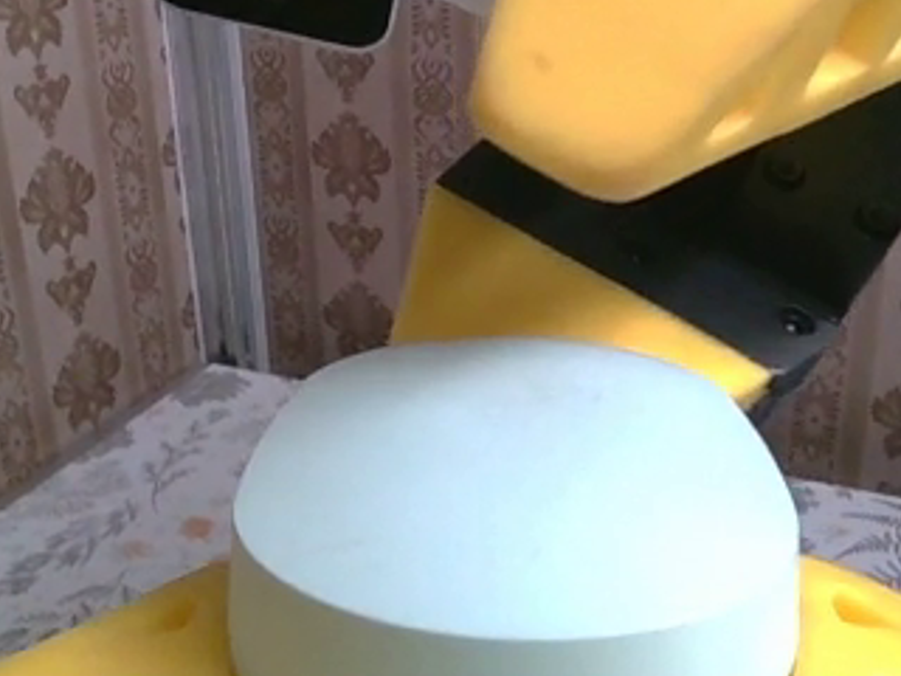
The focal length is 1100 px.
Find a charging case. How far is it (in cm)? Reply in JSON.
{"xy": [513, 567], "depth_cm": 6.2}
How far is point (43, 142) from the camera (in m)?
0.73
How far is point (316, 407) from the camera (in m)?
0.08
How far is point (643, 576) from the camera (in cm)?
6.2
